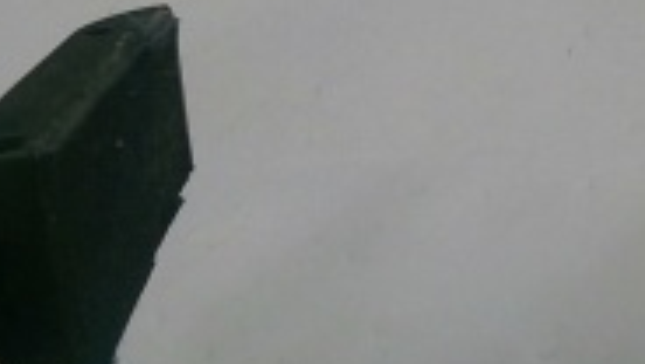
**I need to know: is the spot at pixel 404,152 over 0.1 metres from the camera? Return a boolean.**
True

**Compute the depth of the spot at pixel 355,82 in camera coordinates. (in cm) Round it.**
22 centimetres

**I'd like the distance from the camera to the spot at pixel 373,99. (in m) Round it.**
0.21 metres

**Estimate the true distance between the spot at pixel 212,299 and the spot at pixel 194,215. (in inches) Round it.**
1 inch

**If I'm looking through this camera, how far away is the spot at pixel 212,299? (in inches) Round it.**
7 inches

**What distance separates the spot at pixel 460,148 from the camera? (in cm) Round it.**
20 centimetres

